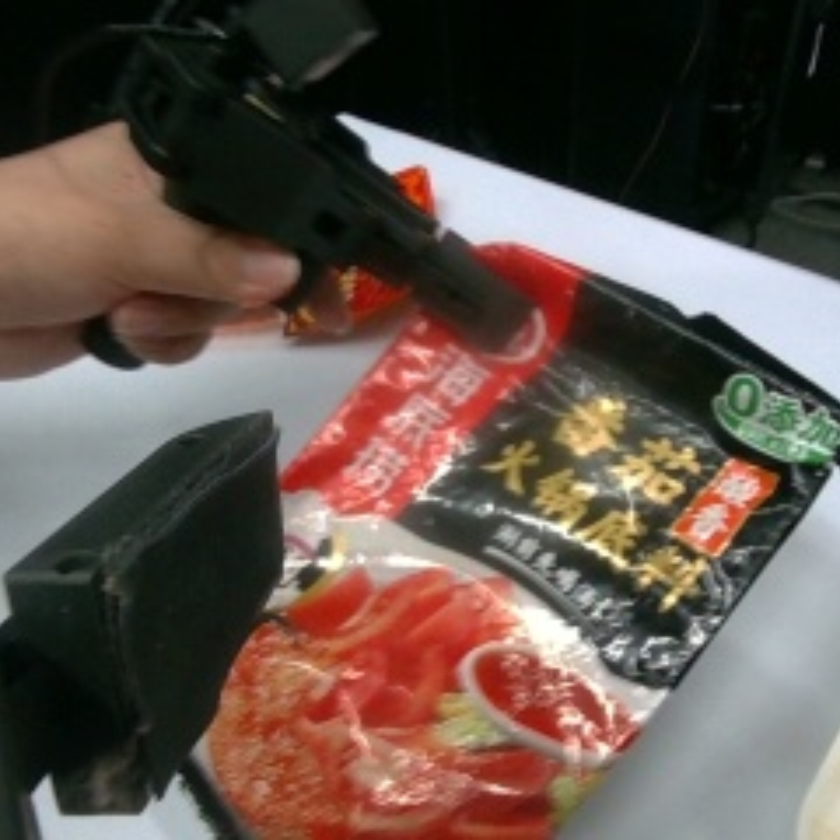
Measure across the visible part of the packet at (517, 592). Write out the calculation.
Real size ~ 14.8 cm
Edge pixels: (321, 432), (657, 706)
Size in pixels = sqrt((657 - 321)**2 + (706 - 432)**2) = 434 px
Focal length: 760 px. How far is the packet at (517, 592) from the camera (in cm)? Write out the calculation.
Distance from the camera = focal length * real size / size in pixels = 760 * 14.8 / 434 = 25.9 cm
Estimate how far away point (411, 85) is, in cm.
158.8
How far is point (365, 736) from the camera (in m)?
0.211
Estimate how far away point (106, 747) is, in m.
0.067
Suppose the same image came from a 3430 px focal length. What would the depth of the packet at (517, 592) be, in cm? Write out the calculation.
Distance from the camera = focal length * real size / size in pixels = 3430 * 14.8 / 434 = 117.0 cm
